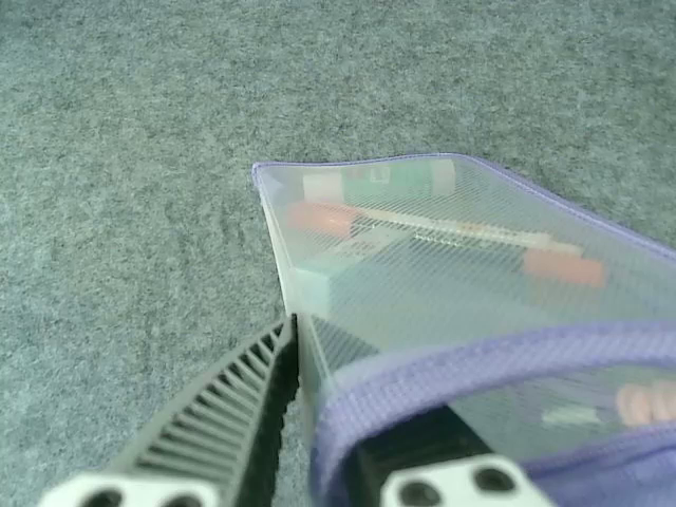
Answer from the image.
> What's farther from the viewpoint: the point at <595, 69> or the point at <121, 343>?
the point at <595, 69>
> What's farther from the viewpoint: the point at <346, 68> or the point at <177, 361>?
the point at <346, 68>
> From this vantage point, how far off is the point at <646, 163>? A rough figure will do.
roughly 29 cm
